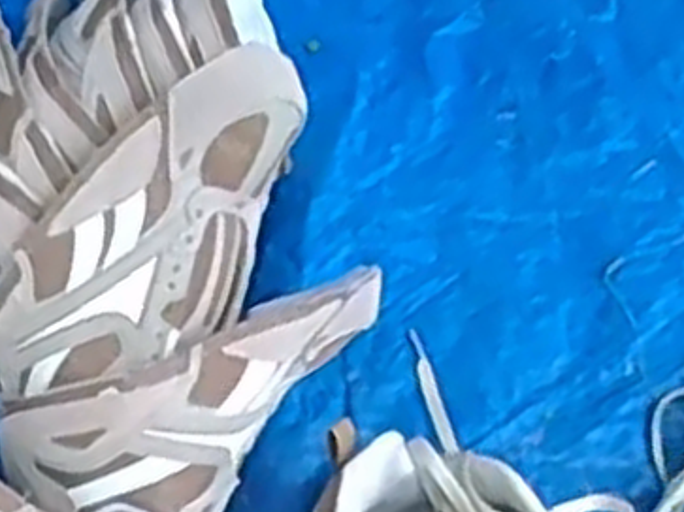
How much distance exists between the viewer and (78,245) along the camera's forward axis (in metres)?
0.682

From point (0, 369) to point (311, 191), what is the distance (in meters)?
0.263

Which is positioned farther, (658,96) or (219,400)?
(658,96)

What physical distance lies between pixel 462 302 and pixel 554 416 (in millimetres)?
91

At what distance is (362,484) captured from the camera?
2.246 feet

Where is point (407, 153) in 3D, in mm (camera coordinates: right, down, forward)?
(43, -69, 902)

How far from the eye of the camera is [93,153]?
2.313 ft

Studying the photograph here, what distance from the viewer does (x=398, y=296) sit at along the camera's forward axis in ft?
2.782

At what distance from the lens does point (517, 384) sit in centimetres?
82.2

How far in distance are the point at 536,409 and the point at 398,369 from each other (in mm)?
83

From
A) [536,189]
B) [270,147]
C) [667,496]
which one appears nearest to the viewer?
[270,147]

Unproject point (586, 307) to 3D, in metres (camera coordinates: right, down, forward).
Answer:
(0.149, 0.032, 0.852)

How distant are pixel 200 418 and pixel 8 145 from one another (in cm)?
18.7

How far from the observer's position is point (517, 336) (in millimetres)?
841

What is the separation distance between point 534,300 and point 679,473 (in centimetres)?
13.4

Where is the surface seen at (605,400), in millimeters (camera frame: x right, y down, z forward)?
(154, 86, 822)

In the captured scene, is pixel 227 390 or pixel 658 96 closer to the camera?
pixel 227 390

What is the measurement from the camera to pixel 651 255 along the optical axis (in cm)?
87.5

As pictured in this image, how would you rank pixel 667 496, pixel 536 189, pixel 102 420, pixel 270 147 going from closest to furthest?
pixel 102 420, pixel 270 147, pixel 667 496, pixel 536 189

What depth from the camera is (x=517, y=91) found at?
92.9 centimetres

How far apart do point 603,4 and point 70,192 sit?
448mm

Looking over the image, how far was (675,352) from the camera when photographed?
836mm

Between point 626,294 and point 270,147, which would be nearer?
point 270,147
